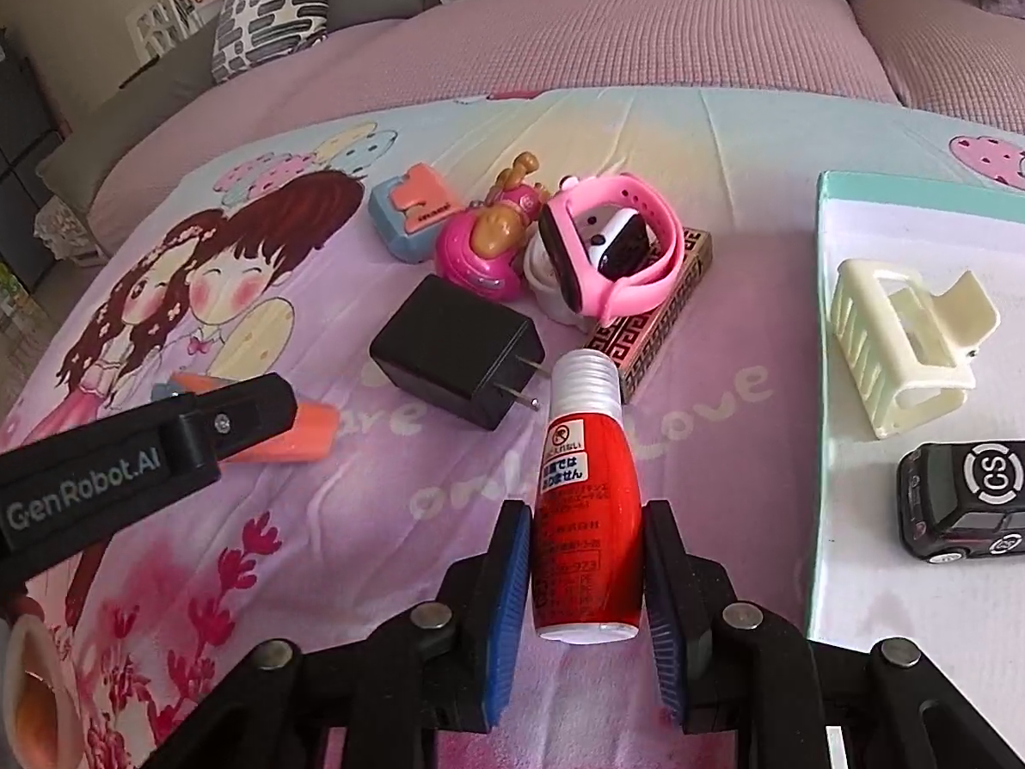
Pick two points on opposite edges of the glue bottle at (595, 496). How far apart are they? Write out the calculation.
True size ≈ 2.3 cm
Endpoints: (537, 496), (639, 496)
Size in pixels = 639 - 537 = 102 px
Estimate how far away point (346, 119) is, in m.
0.433
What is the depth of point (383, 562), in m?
0.162
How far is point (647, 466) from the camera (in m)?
0.165
